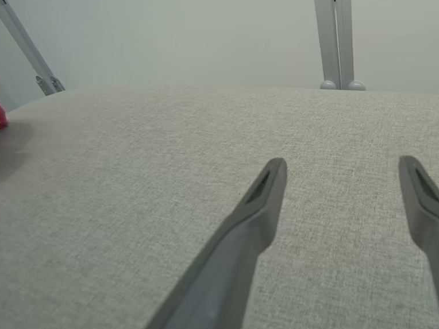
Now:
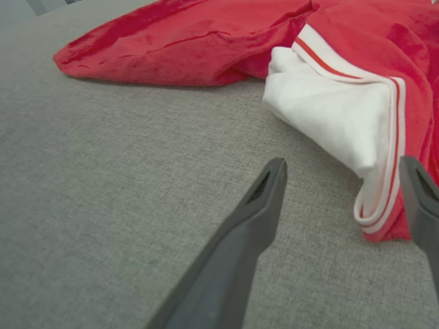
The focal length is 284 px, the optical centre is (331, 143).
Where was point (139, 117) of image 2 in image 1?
[46, 301]
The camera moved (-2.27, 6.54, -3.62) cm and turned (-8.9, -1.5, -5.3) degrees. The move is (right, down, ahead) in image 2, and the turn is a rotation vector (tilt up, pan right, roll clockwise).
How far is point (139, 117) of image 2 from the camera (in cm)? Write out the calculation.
Same point in image 1: (46, 301)
Lens distortion: too large to triangulate
Estimated depth ~ 19.6 cm
